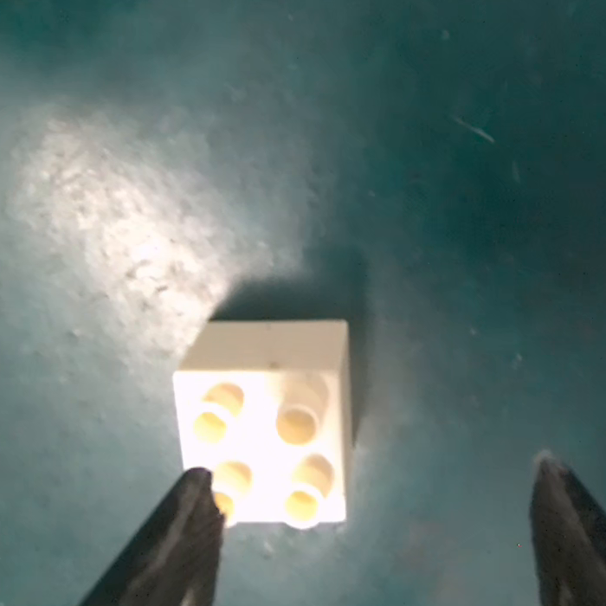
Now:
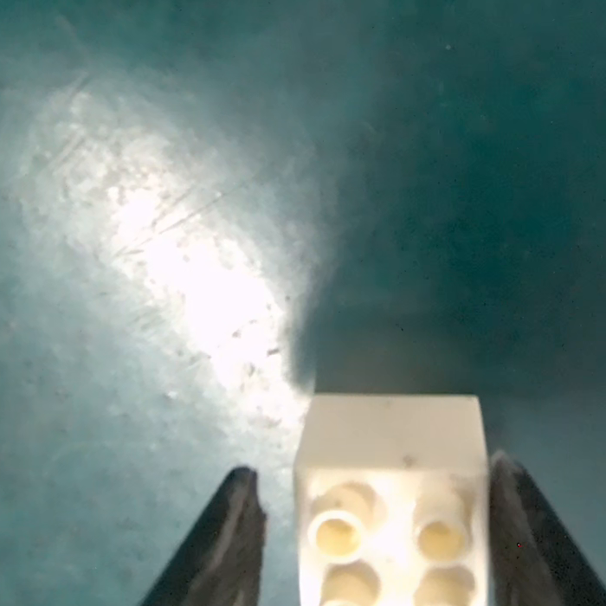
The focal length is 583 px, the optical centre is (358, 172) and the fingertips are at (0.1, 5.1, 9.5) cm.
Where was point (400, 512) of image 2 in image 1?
[264, 405]
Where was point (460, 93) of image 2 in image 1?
[305, 56]
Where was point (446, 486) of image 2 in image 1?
[305, 382]
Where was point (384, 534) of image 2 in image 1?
[249, 423]
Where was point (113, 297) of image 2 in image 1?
[20, 246]
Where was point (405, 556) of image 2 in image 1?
[269, 444]
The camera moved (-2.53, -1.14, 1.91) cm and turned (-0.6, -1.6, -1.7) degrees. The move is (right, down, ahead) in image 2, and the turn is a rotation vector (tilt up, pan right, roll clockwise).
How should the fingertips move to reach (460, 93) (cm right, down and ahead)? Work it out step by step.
Match in image 1: (305, 56)
Lens distortion: small
With the camera's turn undone = (305, 56) rotated by (0.6, 1.6, 1.7) degrees = (325, 49)
Disparity in x = 325 - 460 = -135 px
Pixels from centre = 325 - 358 = -33 px
Depth = (focal length * move right - pixels from centre * move ahead) / disparity = (583 * (-2.53) - (-33) * 1.91) / (-135) = (-1474.99 - (-63.03)) / (-135) = -1411.96 / (-135) = 10.5 cm
Right of the camera = (x - centre x) * depth / focal length = (460 - 358) * 10.5 / 583 = 1.8 cm
Down from the camera = (y - centre y) * depth / focal length = (93 - 172) * 10.5 / 583 = -1.4 cm
Offset = (right, down, depth) - fingertips = (1.8, -1.4, 10.5) - (0.1, 5.1, 9.5) = (1.7, -6.5, 1.0) cm
Between the fingers? no
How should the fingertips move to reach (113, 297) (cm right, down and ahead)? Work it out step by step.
Match in image 1: (20, 246)
Lens distortion: small
With the camera's turn undone = (20, 246) rotated by (0.6, 1.6, 1.7) degrees = (40, 229)
Disparity in x = 40 - 113 = -73 px
Pixels from centre = 40 - 358 = -318 px
Depth = (focal length * move right - pixels from centre * move ahead) / disparity = (583 * (-2.53) - (-318) * 1.91) / (-73) = (-1474.99 - (-607.38)) / (-73) = -867.61 / (-73) = 11.9 cm
Right of the camera = (x - centre x) * depth / focal length = (113 - 358) * 11.9 / 583 = -5.0 cm
Down from the camera = (y - centre y) * depth / focal length = (297 - 172) * 11.9 / 583 = 2.6 cm
Offset = (right, down, depth) - fingertips = (-5.0, 2.6, 11.9) - (0.1, 5.1, 9.5) = (-5.1, -2.5, 2.4) cm
Between the fingers? no
